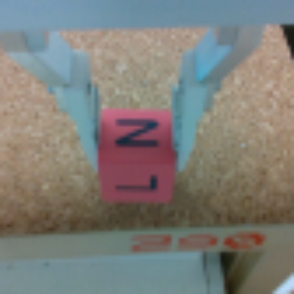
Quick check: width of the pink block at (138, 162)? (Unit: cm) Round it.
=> Probably around 4 cm.
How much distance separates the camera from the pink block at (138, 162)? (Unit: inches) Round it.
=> 7 in from the camera.
